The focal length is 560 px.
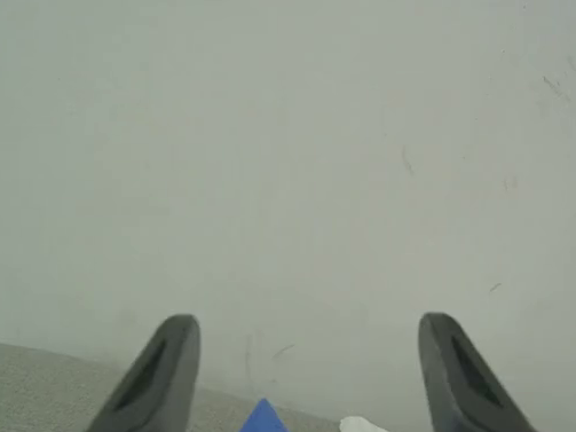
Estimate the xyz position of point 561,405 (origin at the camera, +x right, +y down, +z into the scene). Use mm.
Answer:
(282, 195, 549)

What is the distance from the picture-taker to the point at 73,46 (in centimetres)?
57.8

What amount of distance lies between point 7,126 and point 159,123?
0.162 metres

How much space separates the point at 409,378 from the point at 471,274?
0.130m

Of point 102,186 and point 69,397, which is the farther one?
point 102,186

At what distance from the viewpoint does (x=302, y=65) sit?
0.545m

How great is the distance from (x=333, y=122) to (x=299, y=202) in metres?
0.086

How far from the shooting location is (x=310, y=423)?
42.8 cm

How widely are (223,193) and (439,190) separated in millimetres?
215

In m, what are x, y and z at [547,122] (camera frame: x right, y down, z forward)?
(0.242, -0.088, 0.512)

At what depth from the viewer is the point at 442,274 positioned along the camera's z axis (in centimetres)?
55.2

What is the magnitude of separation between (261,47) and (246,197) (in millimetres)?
146

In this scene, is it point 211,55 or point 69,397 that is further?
point 211,55

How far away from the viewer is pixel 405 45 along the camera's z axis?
0.524 m

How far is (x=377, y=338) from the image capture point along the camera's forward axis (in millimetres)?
577

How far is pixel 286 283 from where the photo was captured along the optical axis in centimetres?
58.6

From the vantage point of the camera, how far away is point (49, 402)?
417 mm

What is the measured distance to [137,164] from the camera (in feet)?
1.939

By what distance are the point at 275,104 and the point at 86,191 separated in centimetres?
22.0

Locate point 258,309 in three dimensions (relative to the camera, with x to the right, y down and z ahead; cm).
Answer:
(-3.1, 10.0, 59.8)
